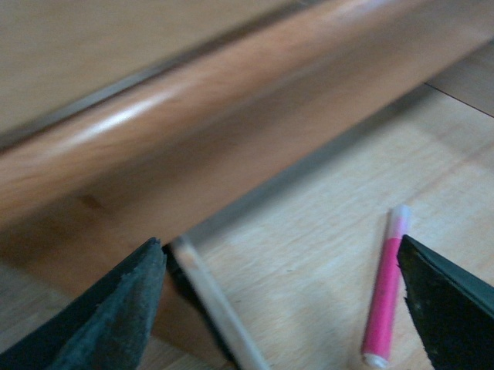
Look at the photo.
**Question:** The marker at (376,347) within 7.4 centimetres of the fingers' ends?
A: No B: Yes
**Answer:** A: No

